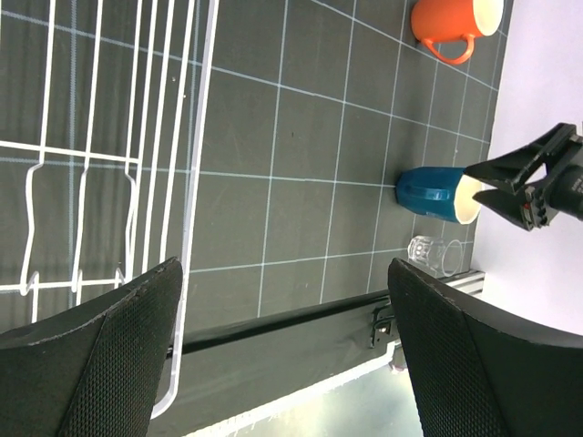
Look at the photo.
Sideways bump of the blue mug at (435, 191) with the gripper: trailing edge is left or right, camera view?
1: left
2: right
1
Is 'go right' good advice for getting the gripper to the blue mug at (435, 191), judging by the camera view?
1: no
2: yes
2
